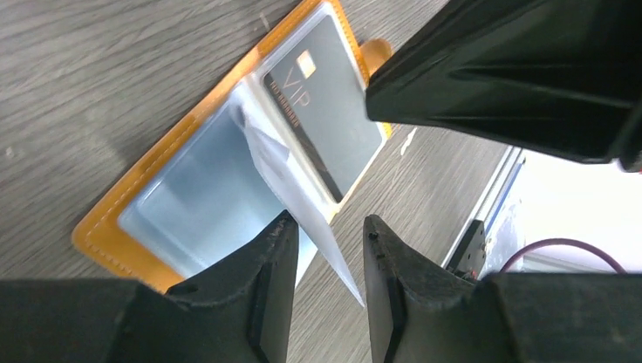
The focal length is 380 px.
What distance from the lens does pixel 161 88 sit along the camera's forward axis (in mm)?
135

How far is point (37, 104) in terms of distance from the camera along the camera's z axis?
0.109 m

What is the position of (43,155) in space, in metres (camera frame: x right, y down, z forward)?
(-0.082, -0.008, 0.113)

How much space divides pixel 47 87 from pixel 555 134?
0.155 metres

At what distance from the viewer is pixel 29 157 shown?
0.361 ft

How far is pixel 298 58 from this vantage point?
0.566ft

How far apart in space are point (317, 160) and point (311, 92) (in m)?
0.034

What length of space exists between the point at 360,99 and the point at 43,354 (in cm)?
19.3

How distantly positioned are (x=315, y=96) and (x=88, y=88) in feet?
0.315

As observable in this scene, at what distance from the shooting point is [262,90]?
0.161m

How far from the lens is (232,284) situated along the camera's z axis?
0.079 m

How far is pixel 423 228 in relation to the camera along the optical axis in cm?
32.8

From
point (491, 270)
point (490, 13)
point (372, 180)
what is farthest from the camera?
point (491, 270)

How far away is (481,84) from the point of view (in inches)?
4.55

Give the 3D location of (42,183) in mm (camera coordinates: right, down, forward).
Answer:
(-82, 1, 114)

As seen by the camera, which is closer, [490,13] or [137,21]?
[490,13]

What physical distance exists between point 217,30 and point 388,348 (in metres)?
0.129

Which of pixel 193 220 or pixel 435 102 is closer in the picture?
pixel 435 102

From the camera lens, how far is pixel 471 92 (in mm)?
119

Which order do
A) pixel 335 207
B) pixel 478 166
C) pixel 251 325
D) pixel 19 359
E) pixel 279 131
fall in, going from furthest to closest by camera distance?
pixel 478 166 → pixel 335 207 → pixel 279 131 → pixel 251 325 → pixel 19 359

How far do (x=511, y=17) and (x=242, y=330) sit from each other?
3.75 inches

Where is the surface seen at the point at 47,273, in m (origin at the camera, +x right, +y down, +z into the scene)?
(-0.084, 0.028, 0.119)
